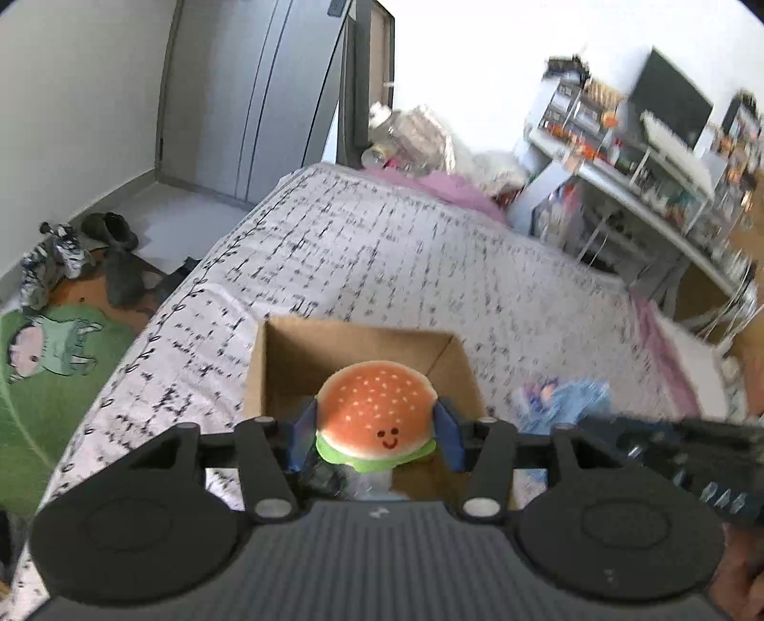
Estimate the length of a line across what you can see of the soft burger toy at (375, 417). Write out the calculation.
Actual size ≈ 4.9 cm
Opposite edges: (375, 472), (377, 360)
Size in pixels = √((377 − 375)² + (472 − 360)²) = 112 px
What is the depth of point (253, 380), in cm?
21.4
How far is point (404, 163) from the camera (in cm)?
88.9
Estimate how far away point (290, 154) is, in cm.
120.1
